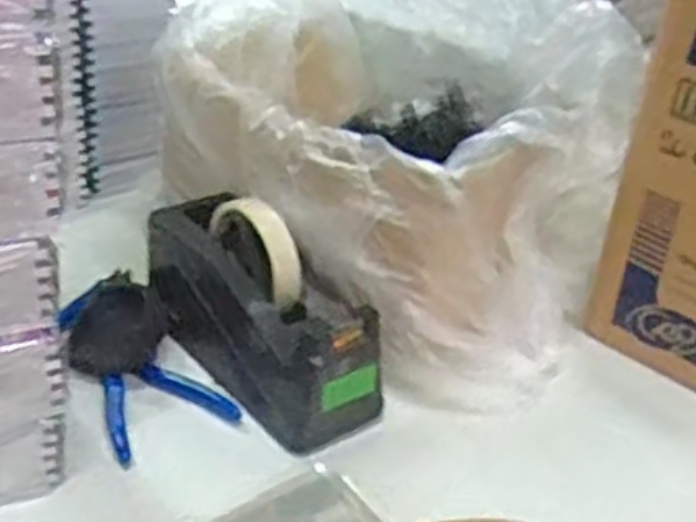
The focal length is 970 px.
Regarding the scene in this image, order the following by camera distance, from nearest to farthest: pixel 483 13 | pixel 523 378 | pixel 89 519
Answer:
pixel 89 519, pixel 523 378, pixel 483 13

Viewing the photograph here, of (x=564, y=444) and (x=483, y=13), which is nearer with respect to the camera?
(x=564, y=444)

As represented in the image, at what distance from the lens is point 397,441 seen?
649 millimetres

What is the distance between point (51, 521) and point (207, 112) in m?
0.291

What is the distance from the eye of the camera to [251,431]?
2.101 ft

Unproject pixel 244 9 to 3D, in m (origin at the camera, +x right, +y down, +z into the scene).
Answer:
(-0.078, -0.190, 0.727)

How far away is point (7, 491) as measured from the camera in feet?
1.854

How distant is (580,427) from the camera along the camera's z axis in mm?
678

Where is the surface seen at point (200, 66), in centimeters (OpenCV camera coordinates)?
(-10.5, -13.9, 69.2)

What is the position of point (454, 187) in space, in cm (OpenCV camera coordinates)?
(6.9, -4.8, 62.4)

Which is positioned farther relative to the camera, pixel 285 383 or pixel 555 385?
pixel 555 385

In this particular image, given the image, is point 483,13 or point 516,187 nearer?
point 516,187

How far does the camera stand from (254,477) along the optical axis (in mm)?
604

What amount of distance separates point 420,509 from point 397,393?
0.274 ft

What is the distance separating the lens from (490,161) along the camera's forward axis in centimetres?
67.1

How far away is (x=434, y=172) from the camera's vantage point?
62.5cm

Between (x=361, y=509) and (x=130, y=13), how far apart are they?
0.464 metres

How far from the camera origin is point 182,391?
66.4cm

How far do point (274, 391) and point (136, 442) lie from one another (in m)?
0.093

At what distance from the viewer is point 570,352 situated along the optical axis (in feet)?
2.362

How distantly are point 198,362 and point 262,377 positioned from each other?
2.89 inches

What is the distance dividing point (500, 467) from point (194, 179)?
32.7 centimetres

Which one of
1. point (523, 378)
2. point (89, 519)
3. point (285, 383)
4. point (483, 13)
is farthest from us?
point (483, 13)
